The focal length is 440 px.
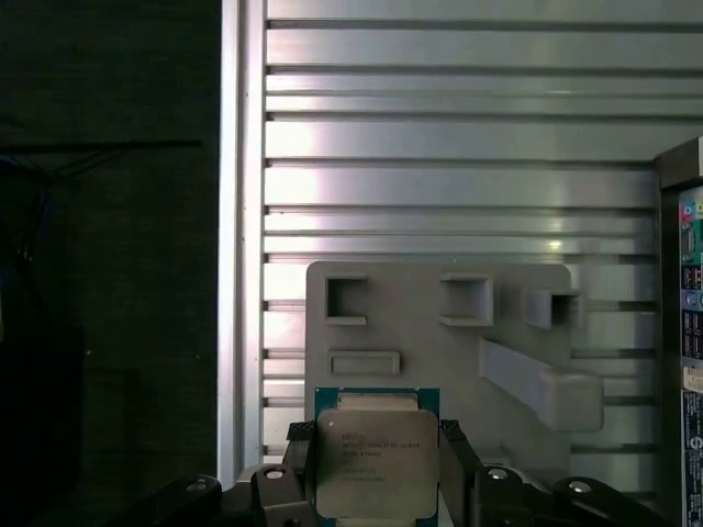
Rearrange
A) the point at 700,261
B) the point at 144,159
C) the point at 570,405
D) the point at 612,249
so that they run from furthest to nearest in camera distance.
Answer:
1. the point at 144,159
2. the point at 612,249
3. the point at 700,261
4. the point at 570,405

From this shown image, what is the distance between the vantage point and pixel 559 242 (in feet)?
1.20

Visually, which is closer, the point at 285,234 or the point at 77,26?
the point at 285,234

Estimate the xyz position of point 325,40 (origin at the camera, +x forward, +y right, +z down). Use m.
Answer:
(0.368, -0.020, -0.194)

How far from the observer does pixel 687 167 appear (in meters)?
0.32

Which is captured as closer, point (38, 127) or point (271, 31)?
point (271, 31)

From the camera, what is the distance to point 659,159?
350mm

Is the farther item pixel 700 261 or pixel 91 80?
pixel 91 80

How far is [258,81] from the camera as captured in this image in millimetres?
366

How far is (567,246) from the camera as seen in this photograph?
36.5 cm

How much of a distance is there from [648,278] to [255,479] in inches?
14.96

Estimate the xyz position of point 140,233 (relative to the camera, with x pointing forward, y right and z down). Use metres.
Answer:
(1.195, -0.576, -0.096)

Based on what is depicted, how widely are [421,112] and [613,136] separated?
0.17 metres

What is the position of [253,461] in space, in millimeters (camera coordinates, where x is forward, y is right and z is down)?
(358, -79, 160)

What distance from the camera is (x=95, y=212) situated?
1.20m

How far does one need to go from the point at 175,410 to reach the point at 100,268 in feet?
1.44

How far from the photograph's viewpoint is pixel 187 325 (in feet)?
3.90

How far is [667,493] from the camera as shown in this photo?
348 millimetres

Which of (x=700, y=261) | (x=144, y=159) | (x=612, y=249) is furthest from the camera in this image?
(x=144, y=159)

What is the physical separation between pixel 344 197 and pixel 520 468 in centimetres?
26.5

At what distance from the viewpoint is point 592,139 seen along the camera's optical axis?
0.37 metres

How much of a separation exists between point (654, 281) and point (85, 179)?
1.32 m

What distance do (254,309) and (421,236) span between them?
0.497ft
